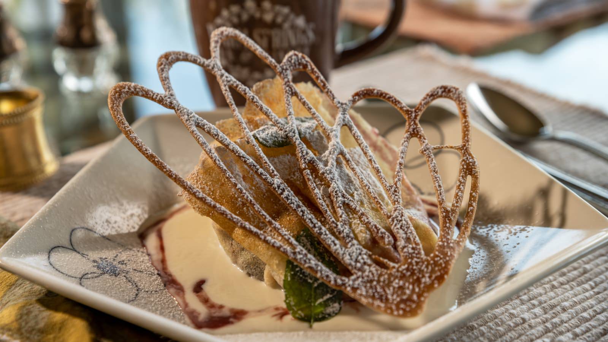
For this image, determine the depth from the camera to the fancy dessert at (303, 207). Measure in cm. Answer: Approximately 26.1 centimetres.
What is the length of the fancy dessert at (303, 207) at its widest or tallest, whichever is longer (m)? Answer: My estimate is 0.128 metres.
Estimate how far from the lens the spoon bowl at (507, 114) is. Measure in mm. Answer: The camera is 409 millimetres from the spoon bowl at (507, 114).
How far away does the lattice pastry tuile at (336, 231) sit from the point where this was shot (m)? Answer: Maybe 0.257 metres.
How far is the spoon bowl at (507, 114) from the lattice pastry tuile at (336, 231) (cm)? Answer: About 18.4 centimetres, straight-line.
